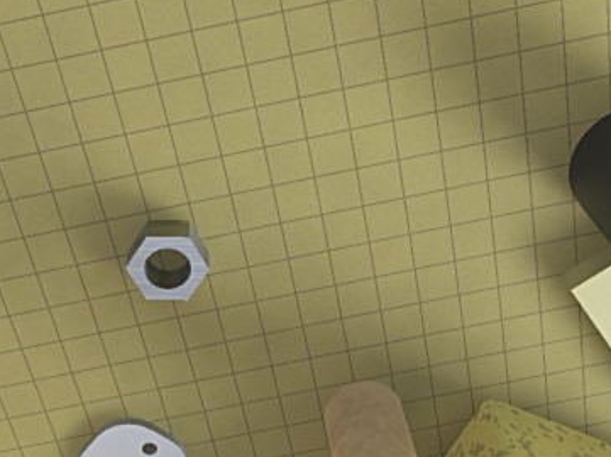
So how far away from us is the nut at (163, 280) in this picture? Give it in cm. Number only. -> 22.6
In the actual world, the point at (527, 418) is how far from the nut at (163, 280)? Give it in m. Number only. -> 0.099
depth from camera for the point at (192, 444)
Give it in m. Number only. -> 0.254
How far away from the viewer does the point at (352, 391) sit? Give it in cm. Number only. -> 24.7
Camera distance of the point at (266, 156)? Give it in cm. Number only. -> 21.9
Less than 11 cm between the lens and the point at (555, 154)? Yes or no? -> No.
